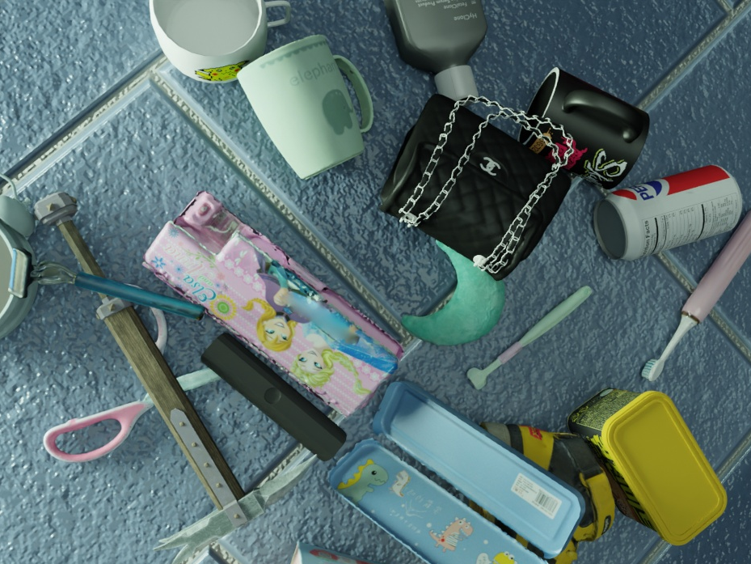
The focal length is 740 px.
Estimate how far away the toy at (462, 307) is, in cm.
70.3
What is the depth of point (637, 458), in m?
0.665
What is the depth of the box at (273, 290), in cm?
64.0
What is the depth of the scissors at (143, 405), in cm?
63.7
